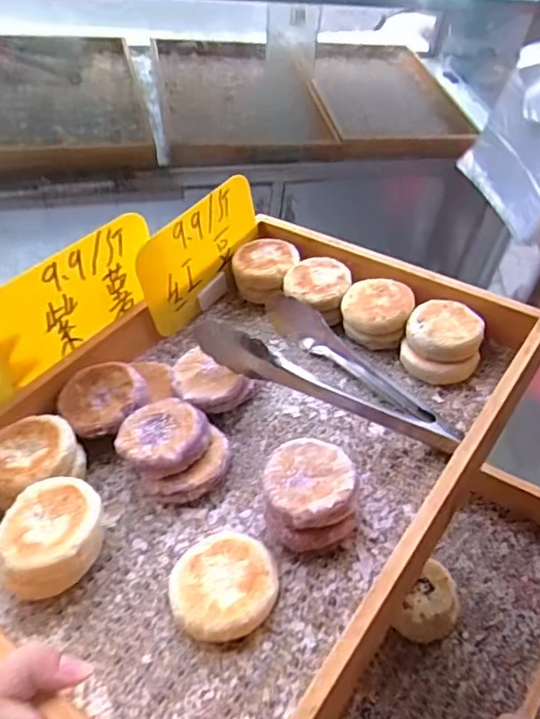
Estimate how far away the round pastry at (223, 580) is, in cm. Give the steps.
Edges: (223, 531), (223, 643)
Physical size ≈ 6.6 cm
Apparent size = 643 - 531 = 112 px
Focal length ≈ 580 px
Depth = focal length · physical size / apparent size = 580 · 6.6 / 112 = 34.2 cm
